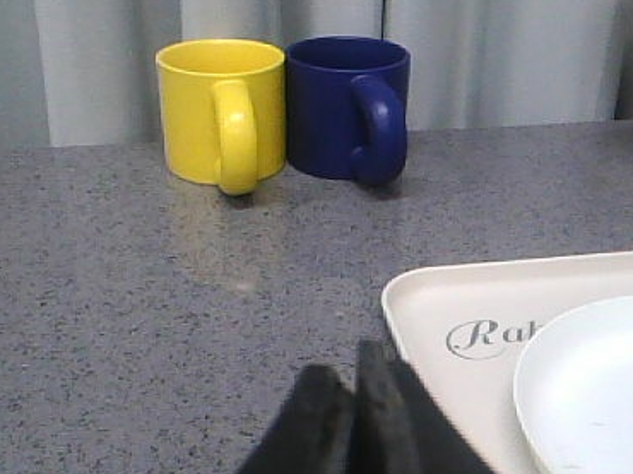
The photo places point (363, 274) at a depth of 19 inches.
Given point (124, 314) and point (334, 392), the farther one from the lens is point (124, 314).
Of point (19, 40) and point (216, 344), the camera is farther from point (19, 40).
The range from the camera to point (353, 373) is 16 inches.
Relative to the camera, point (447, 331) sits at a depth of 17 inches.
The distance from point (19, 40) to point (447, 331) is 16 inches.
The direct distance between point (334, 392) and point (216, 344) works out to 13 inches.
